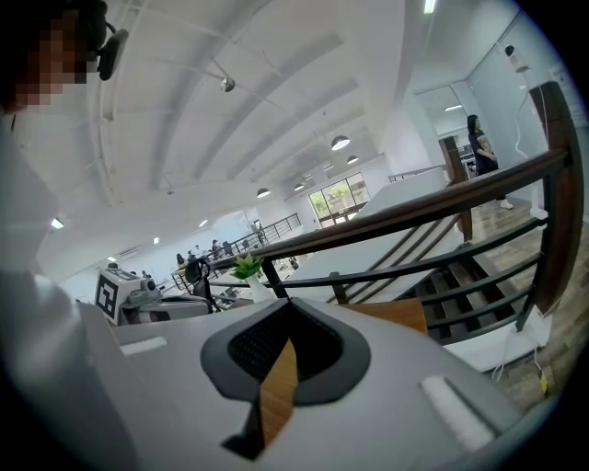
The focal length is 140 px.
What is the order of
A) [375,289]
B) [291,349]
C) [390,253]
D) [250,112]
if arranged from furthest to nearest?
[250,112]
[375,289]
[390,253]
[291,349]

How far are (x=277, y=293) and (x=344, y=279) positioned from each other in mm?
430

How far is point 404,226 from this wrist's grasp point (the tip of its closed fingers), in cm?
46.0

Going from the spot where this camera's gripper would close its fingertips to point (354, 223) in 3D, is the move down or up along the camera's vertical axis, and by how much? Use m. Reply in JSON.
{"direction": "up", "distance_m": 0.072}

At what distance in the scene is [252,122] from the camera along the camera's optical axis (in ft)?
10.008

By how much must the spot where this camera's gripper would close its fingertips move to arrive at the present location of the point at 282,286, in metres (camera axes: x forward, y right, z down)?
(0.662, -0.044, 0.284)

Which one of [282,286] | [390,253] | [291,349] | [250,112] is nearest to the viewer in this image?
[291,349]

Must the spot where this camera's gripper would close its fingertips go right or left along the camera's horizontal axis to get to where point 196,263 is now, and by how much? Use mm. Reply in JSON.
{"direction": "left", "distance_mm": 676}

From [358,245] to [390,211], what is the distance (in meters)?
1.715

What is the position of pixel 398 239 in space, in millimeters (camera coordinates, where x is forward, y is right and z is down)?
(1578, 1442, 150)

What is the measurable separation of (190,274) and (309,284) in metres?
0.792

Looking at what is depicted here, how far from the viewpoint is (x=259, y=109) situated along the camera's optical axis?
2696 millimetres

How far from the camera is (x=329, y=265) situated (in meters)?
2.297

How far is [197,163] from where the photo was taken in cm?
361.1

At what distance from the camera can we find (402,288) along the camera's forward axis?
164.0 cm

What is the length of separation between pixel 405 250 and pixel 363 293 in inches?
39.34

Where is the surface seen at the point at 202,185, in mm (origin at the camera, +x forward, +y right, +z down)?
(4682, -3354, -1646)

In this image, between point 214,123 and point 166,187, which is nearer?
point 214,123

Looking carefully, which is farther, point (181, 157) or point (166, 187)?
point (166, 187)

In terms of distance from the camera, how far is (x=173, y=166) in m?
3.078

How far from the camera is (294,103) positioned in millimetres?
2847

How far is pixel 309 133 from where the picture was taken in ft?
13.941

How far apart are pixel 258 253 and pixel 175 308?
0.605 metres

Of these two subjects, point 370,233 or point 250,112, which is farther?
point 250,112

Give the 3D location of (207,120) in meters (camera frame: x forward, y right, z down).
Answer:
(2.354, -1.857, -2.423)

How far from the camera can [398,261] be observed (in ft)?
5.345

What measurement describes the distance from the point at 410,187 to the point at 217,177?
5.748m
